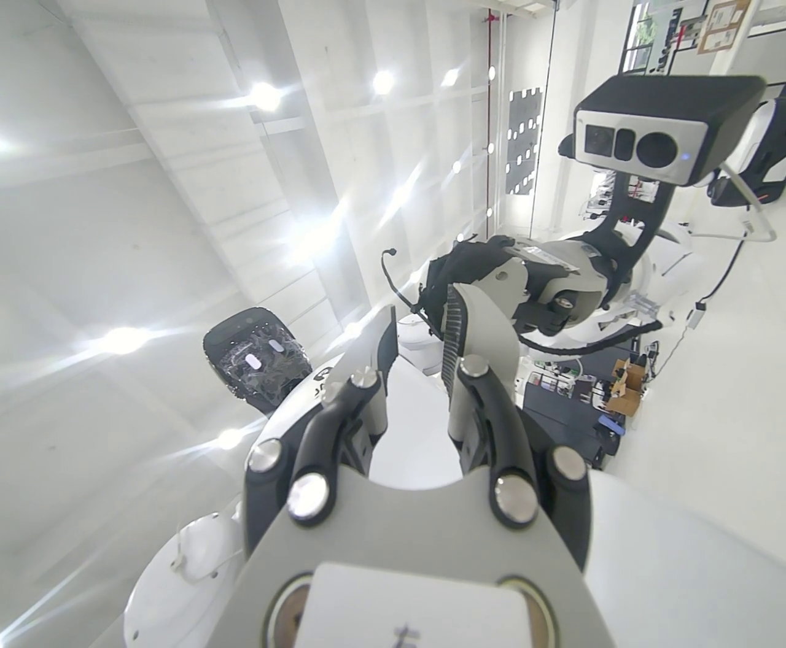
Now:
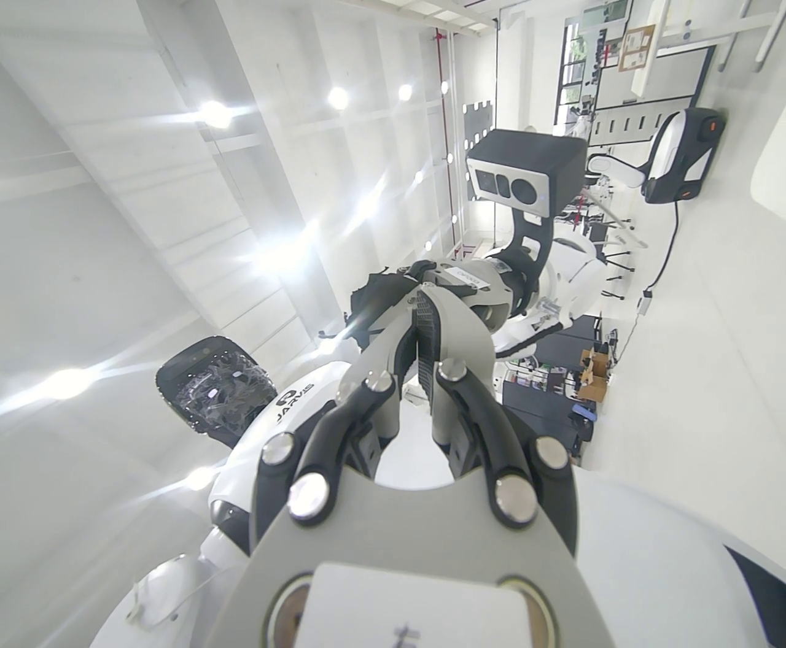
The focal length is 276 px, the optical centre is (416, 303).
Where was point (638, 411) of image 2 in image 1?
[675, 431]
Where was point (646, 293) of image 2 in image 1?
[699, 305]
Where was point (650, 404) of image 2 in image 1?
[690, 425]
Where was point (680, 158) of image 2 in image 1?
[761, 155]
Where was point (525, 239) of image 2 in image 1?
[621, 222]
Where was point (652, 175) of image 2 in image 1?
[723, 174]
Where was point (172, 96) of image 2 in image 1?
[227, 78]
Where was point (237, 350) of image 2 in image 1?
[277, 322]
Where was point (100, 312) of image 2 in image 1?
[154, 279]
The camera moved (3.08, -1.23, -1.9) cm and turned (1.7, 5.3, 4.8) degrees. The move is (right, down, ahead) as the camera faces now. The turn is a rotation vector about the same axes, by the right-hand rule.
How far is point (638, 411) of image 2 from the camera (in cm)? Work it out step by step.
Match in image 1: (675, 431)
Lens distortion: small
Without the rotation = (675, 431) rotated by (-1.7, -5.3, -4.8) degrees = (643, 411)
Disparity in x = 643 - 638 = 5 px, too small to triangulate
Estimated depth ~ 262.8 cm
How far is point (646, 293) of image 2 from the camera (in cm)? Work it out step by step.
Match in image 1: (699, 305)
Lens distortion: small
Without the rotation = (699, 305) rotated by (-1.7, -5.3, -4.8) degrees = (651, 292)
Disparity in x = 651 - 646 = 5 px, too small to triangulate
Estimated depth ~ 289.6 cm
